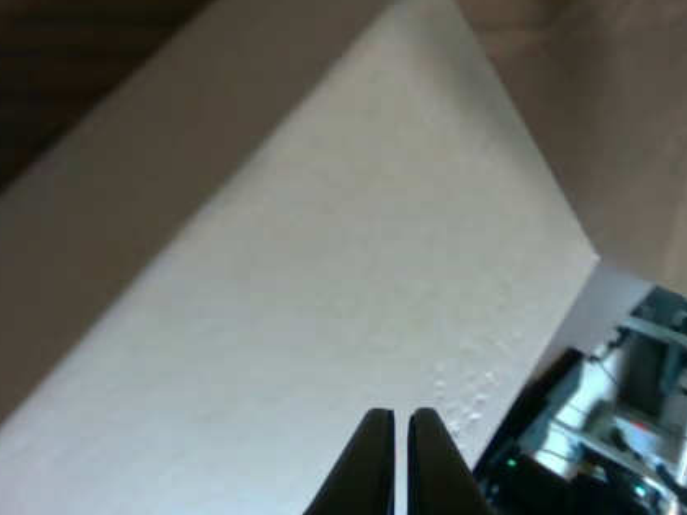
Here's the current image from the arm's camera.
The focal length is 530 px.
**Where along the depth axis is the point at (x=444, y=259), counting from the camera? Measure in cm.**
Looks like 17.6 centimeters.

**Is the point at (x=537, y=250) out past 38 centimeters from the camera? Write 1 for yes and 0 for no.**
0

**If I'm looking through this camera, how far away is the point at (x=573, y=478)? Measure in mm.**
Roughly 508 millimeters.

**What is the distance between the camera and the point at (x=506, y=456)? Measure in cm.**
53.4 centimeters.

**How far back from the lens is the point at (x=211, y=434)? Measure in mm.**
139 millimeters, roughly.

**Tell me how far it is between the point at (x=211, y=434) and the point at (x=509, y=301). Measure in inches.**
Just about 4.9 inches.

